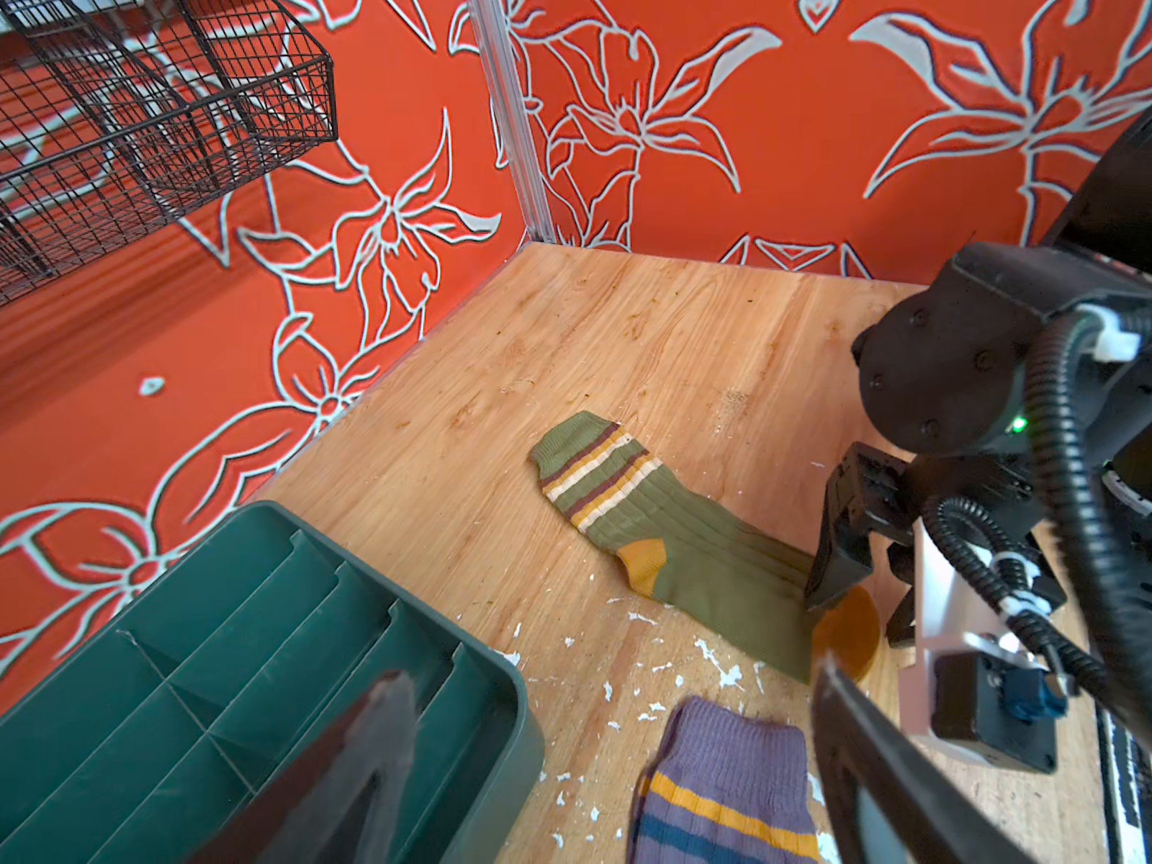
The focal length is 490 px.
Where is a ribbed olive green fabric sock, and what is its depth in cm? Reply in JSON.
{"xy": [703, 562], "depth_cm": 37.8}
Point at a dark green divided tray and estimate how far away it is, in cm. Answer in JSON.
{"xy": [204, 688], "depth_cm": 33.5}
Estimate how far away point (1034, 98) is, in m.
0.48
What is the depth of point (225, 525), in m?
0.38
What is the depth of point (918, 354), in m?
0.18
